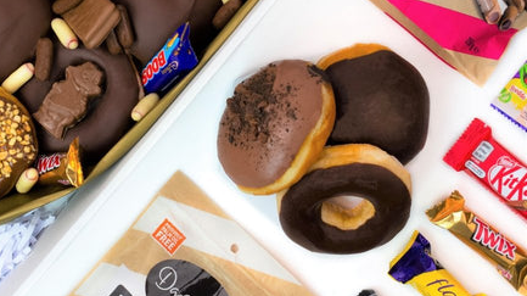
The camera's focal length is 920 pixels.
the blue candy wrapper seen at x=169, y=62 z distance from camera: 58 centimetres
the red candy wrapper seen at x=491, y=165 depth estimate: 59 centimetres
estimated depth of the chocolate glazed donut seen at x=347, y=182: 55 centimetres
